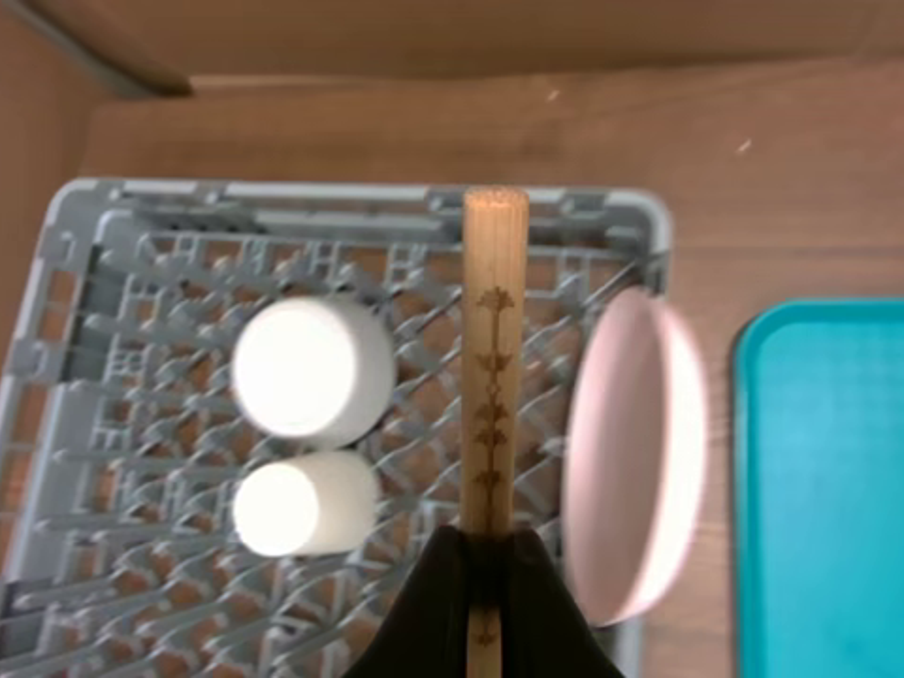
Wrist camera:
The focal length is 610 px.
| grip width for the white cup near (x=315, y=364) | 11.3 centimeters |
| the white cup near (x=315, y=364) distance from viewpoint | 41.8 centimeters |
